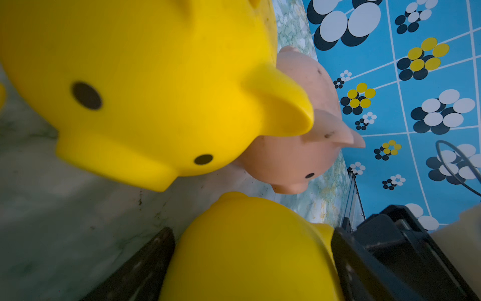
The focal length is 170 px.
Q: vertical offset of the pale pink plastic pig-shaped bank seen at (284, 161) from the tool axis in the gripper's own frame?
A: Moving 21 millimetres up aligns it.
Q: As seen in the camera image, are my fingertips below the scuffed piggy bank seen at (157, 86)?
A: Yes.
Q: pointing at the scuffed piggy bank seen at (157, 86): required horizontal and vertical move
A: Go 28 millimetres left and 79 millimetres up.
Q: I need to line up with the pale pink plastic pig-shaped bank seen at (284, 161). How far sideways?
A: Something like 26 millimetres right.
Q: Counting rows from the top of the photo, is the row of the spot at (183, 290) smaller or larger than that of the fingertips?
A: The row number is larger for the spot at (183, 290).
